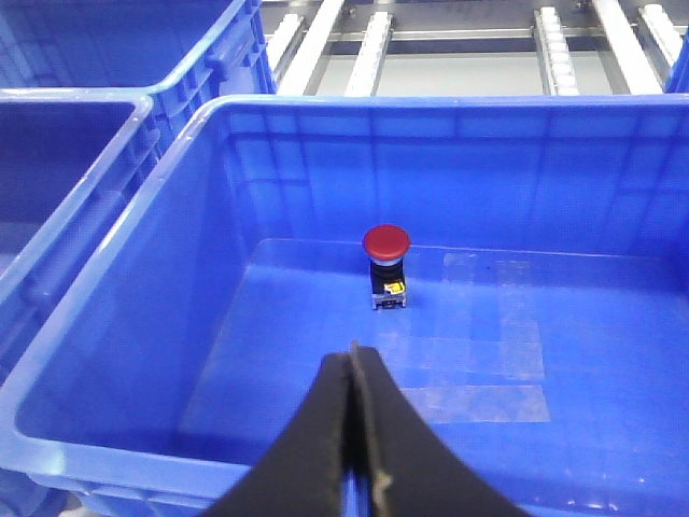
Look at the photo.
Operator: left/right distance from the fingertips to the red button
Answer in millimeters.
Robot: 31 mm to the right
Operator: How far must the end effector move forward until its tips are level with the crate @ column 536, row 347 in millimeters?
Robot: approximately 284 mm
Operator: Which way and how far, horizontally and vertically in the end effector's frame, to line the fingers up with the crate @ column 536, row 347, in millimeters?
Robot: 155 mm to the right / 160 mm down
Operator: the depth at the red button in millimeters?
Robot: approximately 436 mm
